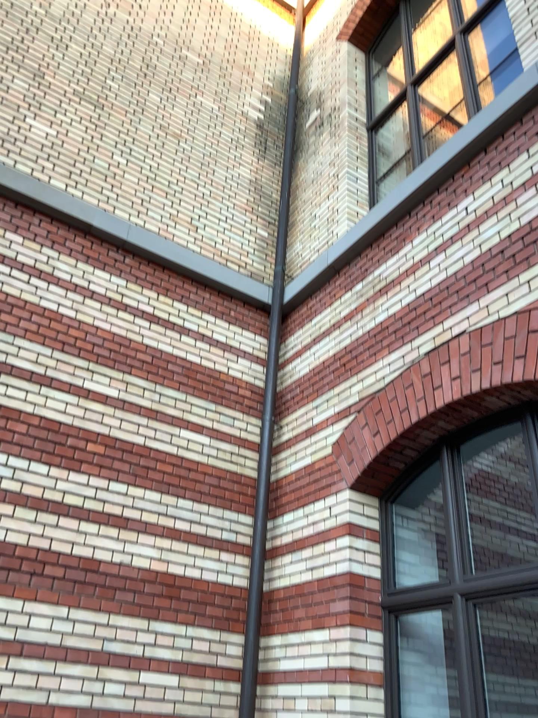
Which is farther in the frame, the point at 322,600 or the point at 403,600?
the point at 322,600

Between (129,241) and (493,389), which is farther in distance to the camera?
(129,241)

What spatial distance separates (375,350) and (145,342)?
169 cm

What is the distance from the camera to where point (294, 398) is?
15.3ft

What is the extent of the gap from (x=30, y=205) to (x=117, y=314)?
39.9 inches

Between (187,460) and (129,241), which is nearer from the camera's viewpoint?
(187,460)

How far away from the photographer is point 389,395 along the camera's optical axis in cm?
368

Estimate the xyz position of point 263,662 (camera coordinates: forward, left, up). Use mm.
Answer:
(3744, 28, -1942)

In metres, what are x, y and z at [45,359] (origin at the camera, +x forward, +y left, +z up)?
(3.93, 1.47, -0.05)

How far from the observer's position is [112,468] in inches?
153

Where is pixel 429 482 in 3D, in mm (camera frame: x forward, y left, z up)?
(3988, -1073, -872)

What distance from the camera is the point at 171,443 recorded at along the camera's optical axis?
4.22 m

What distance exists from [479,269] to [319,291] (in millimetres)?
1737

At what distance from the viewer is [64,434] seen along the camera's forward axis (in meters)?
3.80

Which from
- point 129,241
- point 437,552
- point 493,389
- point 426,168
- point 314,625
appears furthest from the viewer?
point 129,241

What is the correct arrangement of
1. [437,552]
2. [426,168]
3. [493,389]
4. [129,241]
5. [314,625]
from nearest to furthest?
1. [493,389]
2. [314,625]
3. [437,552]
4. [426,168]
5. [129,241]

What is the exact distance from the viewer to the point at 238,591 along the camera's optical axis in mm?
4012

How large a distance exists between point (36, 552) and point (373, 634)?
196 centimetres

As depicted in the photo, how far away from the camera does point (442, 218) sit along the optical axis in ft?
12.4

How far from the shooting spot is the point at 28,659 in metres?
3.19

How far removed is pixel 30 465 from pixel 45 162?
2.40 meters

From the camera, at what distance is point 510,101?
11.5ft

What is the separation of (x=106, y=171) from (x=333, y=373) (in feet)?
8.27
